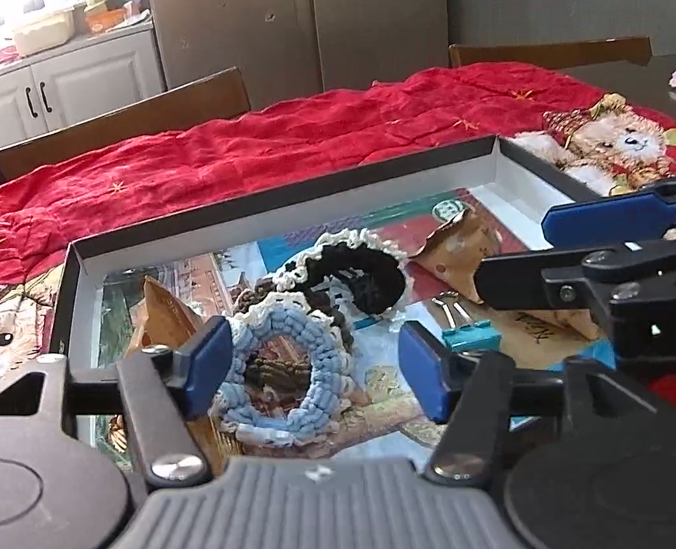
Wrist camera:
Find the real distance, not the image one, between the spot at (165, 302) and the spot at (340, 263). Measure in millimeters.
~84 mm
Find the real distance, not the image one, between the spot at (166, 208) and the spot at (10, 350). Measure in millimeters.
~175 mm
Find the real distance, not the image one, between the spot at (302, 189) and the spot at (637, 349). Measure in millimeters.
~246 mm
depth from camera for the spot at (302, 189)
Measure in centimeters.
~31.2 cm
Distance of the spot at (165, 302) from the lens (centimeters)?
~21.0 cm
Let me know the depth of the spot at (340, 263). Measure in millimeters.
~230 mm
